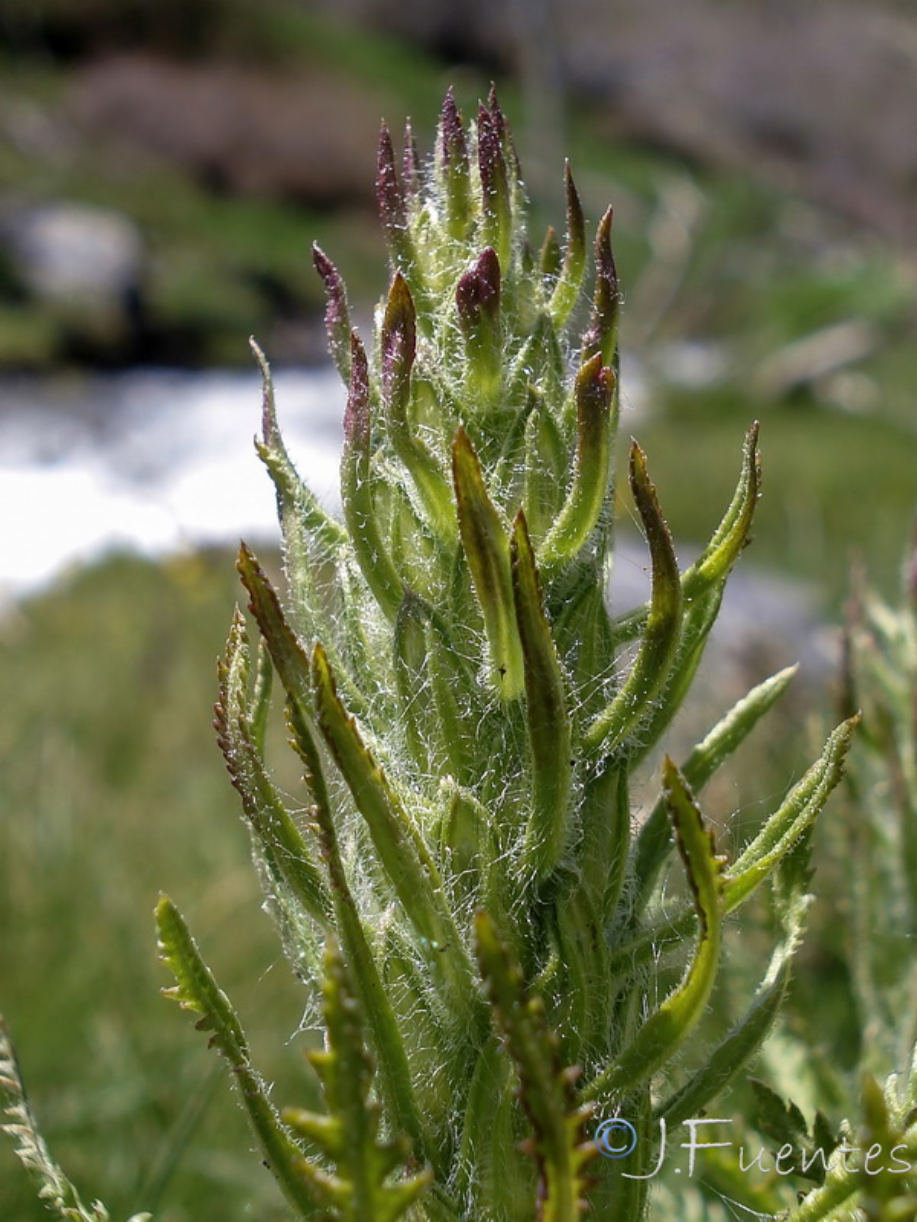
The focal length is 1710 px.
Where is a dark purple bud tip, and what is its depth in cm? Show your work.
Pixel: (398, 333)
Opposite edges: (388, 393), (401, 274)
Apparent span = sqrt((401 - 388)^2 + (393 - 274)^2) = 120 px
Actual span ≈ 1.1 cm
Distance = focal length * actual span / apparent span = 1710 * 1.1 / 120 = 15.7 cm
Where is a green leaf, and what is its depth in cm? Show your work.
Pixel: (361, 950)
Opposite edges: (291, 700), (422, 1149)
Apparent span = sqrt((422 - 291)^2 + (1149 - 700)^2) = 468 px
Actual span ≈ 4.1 cm
Distance = focal length * actual span / apparent span = 1710 * 4.1 / 468 = 15.0 cm
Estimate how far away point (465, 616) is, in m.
0.165
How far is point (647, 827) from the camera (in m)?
0.173
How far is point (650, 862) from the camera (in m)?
0.171
